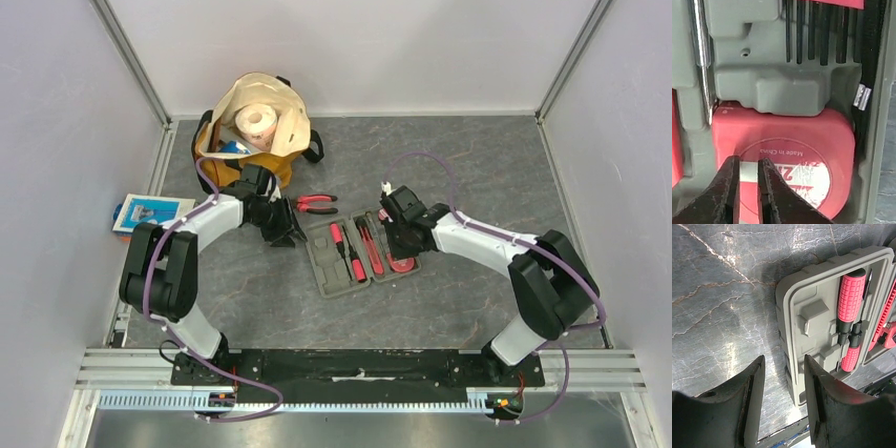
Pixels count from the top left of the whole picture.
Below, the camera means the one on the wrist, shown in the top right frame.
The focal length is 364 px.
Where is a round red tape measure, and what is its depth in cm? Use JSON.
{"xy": [804, 158], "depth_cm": 14.9}
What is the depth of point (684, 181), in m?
0.181
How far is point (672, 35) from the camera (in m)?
0.139
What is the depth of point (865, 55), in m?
0.135
